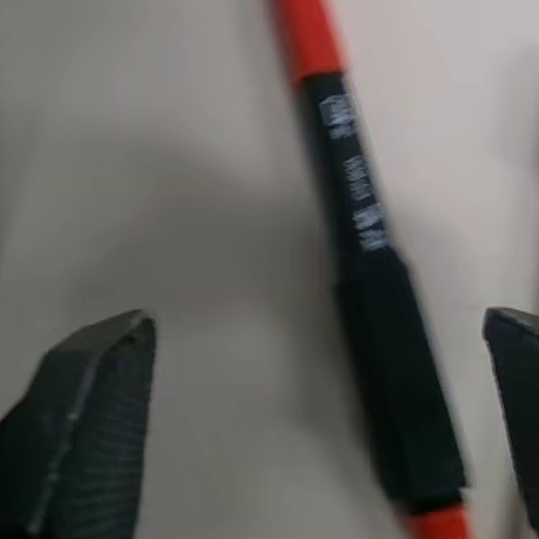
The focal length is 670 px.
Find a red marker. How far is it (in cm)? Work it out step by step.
Location: (372, 290)
Edge pixels: (339, 315), (415, 296)
Apparent size = sqrt((415 - 339)**2 + (315 - 296)**2) = 78 px
Actual size ~ 1.4 cm
Distance from the camera = focal length * actual size / apparent size = 670 * 1.4 / 78 = 12.0 cm
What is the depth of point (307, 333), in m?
0.121
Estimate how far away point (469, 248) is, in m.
0.129
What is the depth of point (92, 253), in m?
0.116
